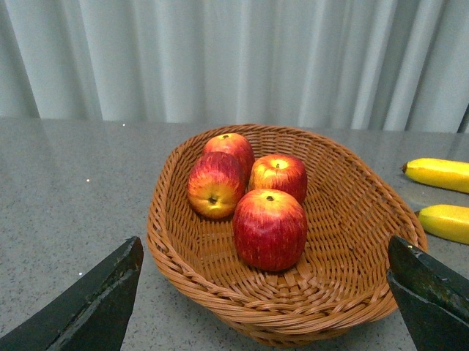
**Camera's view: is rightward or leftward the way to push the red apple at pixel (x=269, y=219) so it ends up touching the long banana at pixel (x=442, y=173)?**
rightward

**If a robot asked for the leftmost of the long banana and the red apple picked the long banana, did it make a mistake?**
yes

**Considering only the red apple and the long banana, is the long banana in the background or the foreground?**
the background

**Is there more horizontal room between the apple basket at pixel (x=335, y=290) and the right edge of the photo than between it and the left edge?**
no

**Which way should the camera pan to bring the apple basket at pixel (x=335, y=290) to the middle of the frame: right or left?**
right

